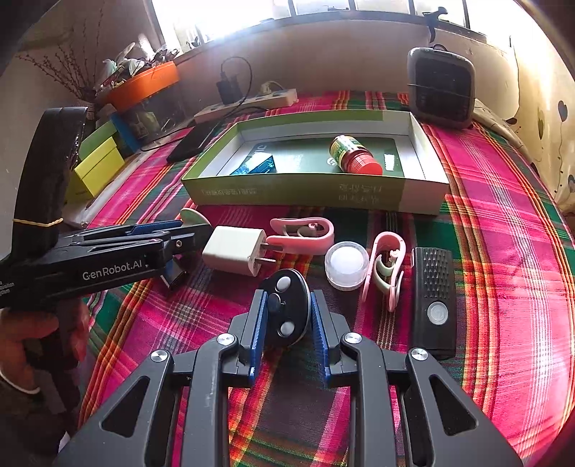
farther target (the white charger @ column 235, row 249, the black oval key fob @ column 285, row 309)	The white charger
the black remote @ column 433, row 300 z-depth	10 cm
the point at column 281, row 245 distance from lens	15 cm
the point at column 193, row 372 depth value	6 cm
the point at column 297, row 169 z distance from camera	23 cm
